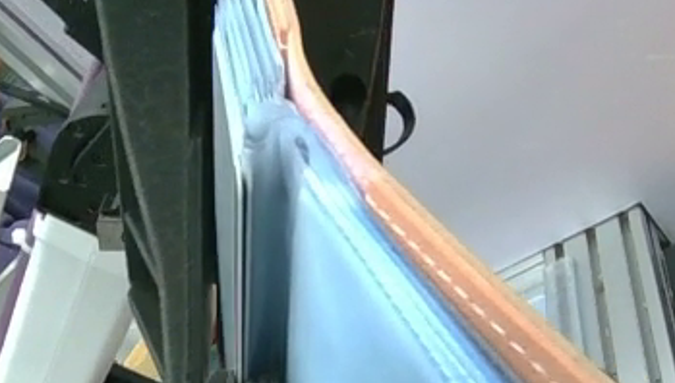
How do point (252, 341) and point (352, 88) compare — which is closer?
point (252, 341)

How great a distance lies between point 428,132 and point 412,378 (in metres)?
0.612

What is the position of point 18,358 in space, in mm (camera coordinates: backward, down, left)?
(-395, 82, 158)

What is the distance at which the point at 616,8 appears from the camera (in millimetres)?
612

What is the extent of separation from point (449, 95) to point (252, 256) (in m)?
0.561

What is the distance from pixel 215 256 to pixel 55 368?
0.258 metres

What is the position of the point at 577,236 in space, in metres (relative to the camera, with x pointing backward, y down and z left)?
(-0.729, 0.041, -0.205)

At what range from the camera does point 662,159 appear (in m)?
0.675

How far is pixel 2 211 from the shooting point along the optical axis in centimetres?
55.0

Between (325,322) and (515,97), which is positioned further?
(515,97)

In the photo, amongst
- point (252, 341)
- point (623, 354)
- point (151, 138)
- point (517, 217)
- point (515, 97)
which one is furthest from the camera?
point (517, 217)

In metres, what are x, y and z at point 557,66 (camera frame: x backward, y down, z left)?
(-0.643, -0.091, -0.162)

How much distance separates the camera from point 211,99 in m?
0.179

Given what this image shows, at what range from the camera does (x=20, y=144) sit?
1.825 ft

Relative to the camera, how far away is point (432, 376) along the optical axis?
83 millimetres

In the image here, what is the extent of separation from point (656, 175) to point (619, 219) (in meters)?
0.048

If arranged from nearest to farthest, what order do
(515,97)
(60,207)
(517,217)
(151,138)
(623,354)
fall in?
(151,138), (60,207), (623,354), (515,97), (517,217)

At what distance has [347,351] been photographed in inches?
3.99

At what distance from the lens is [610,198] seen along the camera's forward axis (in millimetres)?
703

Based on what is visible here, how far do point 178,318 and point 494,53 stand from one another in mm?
517

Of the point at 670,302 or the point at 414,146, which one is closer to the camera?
the point at 670,302

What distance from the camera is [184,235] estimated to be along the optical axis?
0.557 feet

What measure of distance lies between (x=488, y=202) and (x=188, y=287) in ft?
1.903
